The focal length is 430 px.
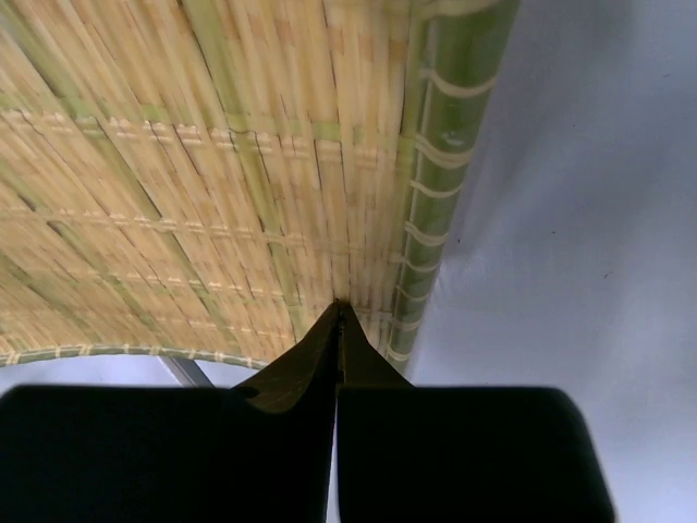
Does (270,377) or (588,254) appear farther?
(588,254)

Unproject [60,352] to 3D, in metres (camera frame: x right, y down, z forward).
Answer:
(-0.153, 0.048, 0.217)

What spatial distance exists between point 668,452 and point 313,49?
0.171 meters

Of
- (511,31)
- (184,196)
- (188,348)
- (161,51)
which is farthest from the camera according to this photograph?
(188,348)

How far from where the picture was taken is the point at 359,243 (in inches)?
5.22

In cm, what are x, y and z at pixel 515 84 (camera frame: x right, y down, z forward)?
(3.3, -3.7, 9.0)

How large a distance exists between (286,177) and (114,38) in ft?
0.179

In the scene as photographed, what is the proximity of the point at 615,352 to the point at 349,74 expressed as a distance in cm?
10.9

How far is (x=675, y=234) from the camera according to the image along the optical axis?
98mm

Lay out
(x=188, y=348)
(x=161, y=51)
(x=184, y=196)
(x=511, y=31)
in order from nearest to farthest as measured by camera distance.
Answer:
(x=511, y=31) → (x=161, y=51) → (x=184, y=196) → (x=188, y=348)

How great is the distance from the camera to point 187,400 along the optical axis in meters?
0.034

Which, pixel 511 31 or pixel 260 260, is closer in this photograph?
pixel 511 31

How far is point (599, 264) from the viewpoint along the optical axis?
0.359ft

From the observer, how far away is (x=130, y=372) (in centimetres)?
27.6

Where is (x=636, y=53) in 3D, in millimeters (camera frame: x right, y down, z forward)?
(52, -38, 79)

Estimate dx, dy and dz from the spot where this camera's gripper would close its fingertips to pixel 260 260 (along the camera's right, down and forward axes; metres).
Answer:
(-0.028, -0.018, 0.001)

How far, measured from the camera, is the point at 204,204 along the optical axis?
13.8cm

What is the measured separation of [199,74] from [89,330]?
6.26 inches

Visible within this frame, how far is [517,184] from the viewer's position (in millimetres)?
104

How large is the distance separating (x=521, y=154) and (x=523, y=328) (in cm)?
5.9

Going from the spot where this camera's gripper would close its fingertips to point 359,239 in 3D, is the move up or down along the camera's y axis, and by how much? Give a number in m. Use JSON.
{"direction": "up", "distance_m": 0.025}

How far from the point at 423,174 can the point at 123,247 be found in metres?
0.119

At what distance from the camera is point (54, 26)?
0.350ft

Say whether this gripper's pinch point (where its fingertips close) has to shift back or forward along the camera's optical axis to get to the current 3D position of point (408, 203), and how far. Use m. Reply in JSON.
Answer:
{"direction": "back", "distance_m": 0.031}

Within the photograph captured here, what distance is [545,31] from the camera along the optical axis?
0.269ft

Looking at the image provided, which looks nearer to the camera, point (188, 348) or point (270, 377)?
point (270, 377)

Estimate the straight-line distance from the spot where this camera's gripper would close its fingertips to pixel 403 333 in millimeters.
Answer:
24
